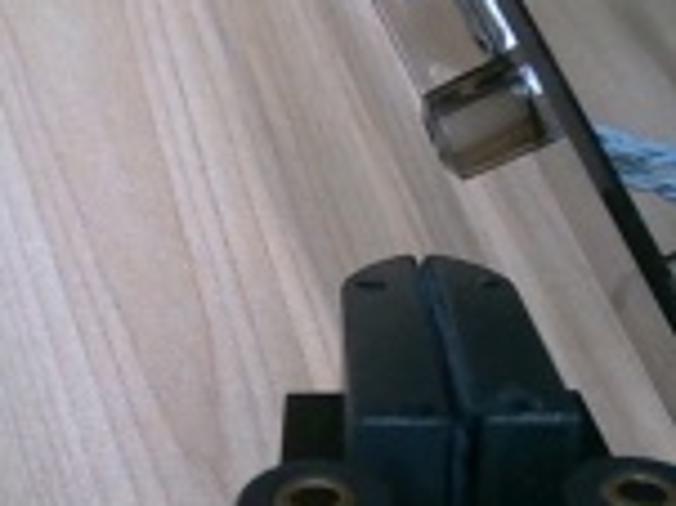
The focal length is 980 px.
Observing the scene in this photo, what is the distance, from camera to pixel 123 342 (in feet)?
0.465

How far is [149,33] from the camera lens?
156mm

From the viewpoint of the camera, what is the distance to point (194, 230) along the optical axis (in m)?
0.146

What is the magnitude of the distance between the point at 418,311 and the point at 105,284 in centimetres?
6.7

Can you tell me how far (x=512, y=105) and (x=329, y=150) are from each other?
0.046 m

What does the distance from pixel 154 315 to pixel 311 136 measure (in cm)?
3.6

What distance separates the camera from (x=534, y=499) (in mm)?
74

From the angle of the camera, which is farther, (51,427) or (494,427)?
(51,427)

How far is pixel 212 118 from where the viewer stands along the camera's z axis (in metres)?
0.151

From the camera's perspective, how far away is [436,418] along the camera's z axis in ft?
0.246

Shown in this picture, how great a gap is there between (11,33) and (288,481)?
0.112 metres

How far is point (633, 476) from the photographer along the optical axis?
2.77 inches

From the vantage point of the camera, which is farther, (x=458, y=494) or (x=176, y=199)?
(x=176, y=199)

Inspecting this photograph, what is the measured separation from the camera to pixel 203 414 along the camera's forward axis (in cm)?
13.8

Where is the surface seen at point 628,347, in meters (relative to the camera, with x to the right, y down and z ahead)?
(0.041, 0.013, 0.137)

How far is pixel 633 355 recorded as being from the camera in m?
0.137

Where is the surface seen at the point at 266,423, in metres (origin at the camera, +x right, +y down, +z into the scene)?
(-0.010, 0.024, 0.136)

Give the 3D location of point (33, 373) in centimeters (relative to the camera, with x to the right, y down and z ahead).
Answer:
(-4.4, 1.8, 14.1)

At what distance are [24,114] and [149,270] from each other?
3.4cm

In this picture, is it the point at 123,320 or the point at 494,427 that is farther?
the point at 123,320

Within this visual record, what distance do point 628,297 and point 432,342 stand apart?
63mm
